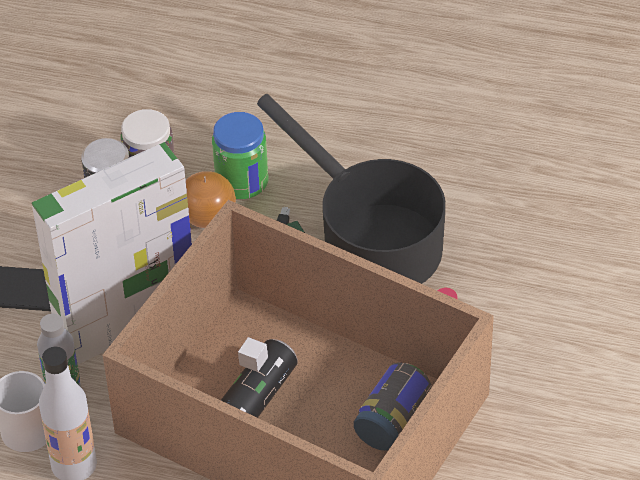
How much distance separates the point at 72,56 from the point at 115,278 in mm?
579

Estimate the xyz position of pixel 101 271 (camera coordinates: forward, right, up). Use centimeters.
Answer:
(298.6, -28.6, -4.1)

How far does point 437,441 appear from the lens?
114.62 inches

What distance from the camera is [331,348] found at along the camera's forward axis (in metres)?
3.098

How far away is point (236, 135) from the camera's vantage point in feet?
10.524

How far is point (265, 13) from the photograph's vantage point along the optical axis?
138.82 inches

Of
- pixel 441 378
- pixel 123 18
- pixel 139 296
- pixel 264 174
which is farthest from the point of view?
pixel 123 18

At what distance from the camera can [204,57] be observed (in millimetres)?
3467

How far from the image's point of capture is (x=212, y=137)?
3.233 meters

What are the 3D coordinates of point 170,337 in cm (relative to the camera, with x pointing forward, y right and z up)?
(302.5, -19.8, -12.9)

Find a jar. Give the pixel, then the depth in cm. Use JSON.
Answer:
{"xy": [391, 405], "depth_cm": 295.3}

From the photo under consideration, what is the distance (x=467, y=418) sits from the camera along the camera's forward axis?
2.996 meters

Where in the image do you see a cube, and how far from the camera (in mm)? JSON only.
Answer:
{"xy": [253, 354], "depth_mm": 2993}

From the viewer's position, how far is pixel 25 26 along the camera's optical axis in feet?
11.547

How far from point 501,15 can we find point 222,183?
0.579 metres

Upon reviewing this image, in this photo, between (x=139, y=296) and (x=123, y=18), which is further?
(x=123, y=18)

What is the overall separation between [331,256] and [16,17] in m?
0.812

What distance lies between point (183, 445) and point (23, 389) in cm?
23.5
